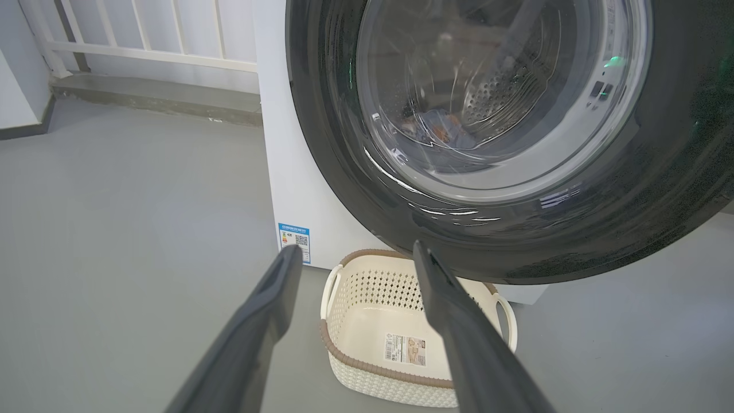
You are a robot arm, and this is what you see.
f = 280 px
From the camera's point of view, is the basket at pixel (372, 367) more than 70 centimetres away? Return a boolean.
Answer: false
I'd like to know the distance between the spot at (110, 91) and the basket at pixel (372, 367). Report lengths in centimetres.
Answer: about 157.3 centimetres
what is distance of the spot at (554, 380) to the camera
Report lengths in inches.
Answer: about 19.3 inches
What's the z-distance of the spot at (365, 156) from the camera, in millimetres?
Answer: about 426 millimetres
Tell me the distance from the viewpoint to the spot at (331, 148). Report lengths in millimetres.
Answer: about 417 millimetres
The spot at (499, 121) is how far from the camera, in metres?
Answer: about 0.410 metres
